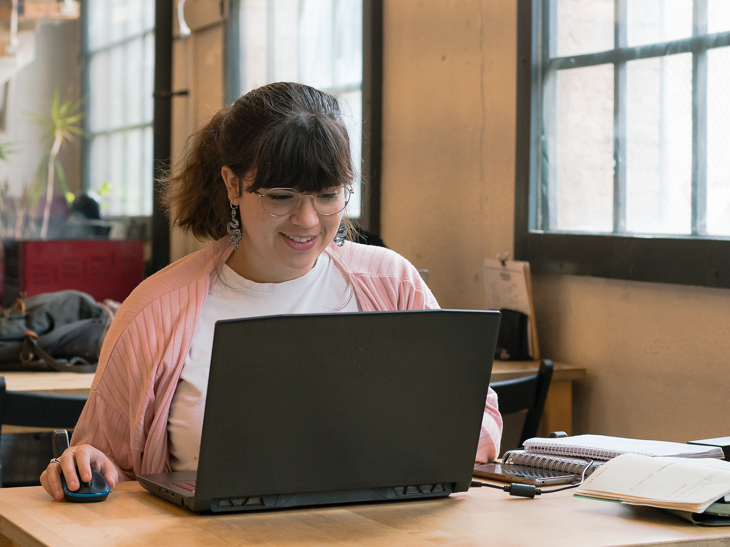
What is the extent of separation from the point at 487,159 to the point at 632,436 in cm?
96

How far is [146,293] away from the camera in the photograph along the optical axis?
5.56ft

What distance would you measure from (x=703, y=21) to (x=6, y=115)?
7171mm

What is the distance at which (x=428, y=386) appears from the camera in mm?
1253

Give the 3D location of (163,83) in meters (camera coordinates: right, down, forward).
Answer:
(-1.08, -1.02, 5.38)

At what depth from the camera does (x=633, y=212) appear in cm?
255

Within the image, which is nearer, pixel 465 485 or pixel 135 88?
pixel 465 485

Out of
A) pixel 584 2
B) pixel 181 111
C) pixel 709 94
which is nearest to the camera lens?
pixel 709 94

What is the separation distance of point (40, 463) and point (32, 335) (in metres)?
0.61

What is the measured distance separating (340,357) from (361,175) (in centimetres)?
238

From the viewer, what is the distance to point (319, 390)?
1194 millimetres

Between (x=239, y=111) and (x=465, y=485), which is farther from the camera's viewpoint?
(x=239, y=111)

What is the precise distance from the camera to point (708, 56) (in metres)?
2.29

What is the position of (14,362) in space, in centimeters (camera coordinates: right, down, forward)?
(-97, 25, 278)

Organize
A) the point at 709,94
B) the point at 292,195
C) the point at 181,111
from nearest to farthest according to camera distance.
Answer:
the point at 292,195, the point at 709,94, the point at 181,111

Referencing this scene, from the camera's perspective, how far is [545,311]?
9.44 feet

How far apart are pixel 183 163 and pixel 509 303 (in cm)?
126

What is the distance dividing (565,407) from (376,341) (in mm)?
1650

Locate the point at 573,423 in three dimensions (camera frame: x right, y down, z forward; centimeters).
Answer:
(59, 42, 281)

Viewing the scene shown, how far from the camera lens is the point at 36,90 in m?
8.39

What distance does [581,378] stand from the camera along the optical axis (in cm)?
274

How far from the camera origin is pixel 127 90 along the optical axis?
278 inches
